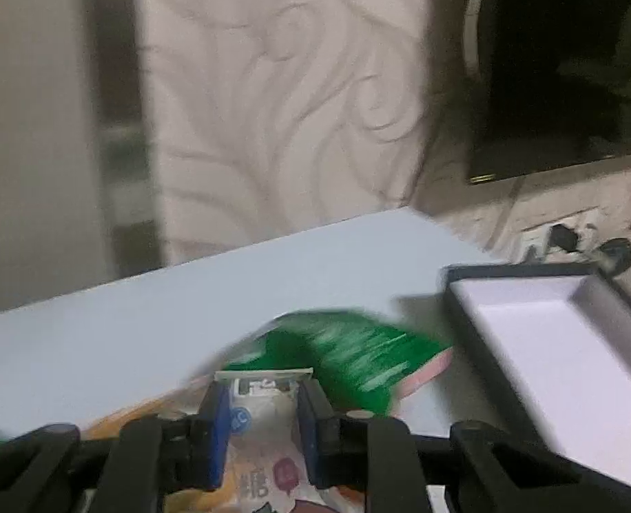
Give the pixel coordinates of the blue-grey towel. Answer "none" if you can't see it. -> none
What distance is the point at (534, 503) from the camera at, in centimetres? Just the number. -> 6.6
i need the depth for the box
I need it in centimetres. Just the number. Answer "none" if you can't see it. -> 38.0
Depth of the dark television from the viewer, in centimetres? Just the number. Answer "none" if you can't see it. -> 74.7
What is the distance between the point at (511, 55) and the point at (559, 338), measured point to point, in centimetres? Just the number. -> 43.9
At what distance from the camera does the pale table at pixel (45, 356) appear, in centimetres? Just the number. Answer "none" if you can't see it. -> 35.4
